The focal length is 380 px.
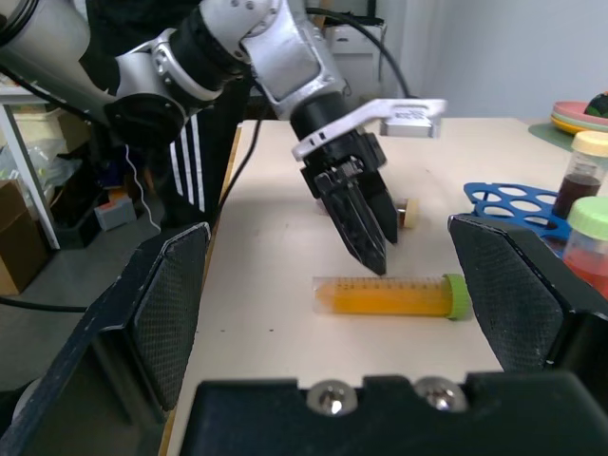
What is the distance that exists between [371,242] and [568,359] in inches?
8.25

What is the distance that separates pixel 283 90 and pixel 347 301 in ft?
0.539

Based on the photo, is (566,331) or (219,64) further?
(219,64)

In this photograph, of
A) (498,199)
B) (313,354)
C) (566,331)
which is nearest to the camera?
(566,331)

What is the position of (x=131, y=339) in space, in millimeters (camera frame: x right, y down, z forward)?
(-28, 18, 62)

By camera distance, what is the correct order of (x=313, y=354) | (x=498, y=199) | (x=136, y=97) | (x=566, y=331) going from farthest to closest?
1. (x=498, y=199)
2. (x=136, y=97)
3. (x=313, y=354)
4. (x=566, y=331)

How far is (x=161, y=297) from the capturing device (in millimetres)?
70

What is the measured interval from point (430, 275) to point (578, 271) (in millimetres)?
129

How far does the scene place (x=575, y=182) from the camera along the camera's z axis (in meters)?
0.317

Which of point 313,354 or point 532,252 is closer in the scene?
point 532,252

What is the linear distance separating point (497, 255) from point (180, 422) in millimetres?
208

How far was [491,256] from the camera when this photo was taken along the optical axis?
0.273 ft

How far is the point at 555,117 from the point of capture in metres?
0.691

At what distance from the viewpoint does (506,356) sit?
0.255 feet

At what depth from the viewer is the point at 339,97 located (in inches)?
11.23

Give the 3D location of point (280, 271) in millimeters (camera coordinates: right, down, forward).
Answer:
(-16, 39, 337)

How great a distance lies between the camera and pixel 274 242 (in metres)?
0.376

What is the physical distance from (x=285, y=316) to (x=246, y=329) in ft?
0.101

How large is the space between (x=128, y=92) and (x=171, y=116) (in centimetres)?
3.8

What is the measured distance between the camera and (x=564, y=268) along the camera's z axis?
6.9 cm

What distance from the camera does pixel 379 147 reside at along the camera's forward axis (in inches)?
11.53

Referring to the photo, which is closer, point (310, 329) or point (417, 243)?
point (310, 329)

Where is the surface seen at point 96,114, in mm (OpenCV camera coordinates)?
(-178, -100, 327)
